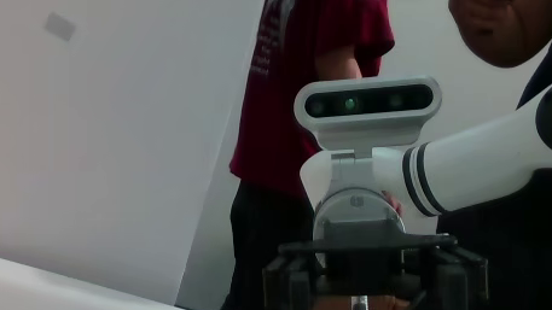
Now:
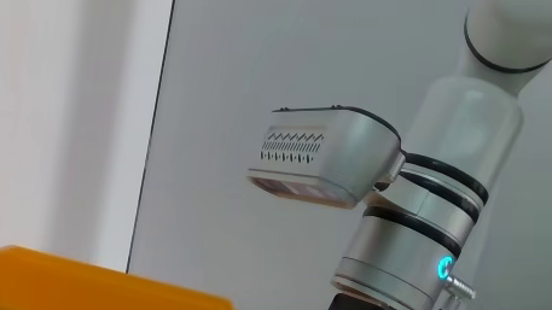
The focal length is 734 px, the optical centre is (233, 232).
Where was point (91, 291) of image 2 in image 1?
out of view
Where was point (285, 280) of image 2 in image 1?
[19, 193]
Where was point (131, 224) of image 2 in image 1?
out of view
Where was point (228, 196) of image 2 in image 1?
out of view
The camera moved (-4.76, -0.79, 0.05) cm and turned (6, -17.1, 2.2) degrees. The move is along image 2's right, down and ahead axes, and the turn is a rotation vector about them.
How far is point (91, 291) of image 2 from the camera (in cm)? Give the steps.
In image 1: out of view, so can't triangulate
Depth by eye ≈ 57.2 cm
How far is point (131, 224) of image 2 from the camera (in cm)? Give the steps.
In image 1: out of view, so can't triangulate
Depth by eye ≈ 90.7 cm
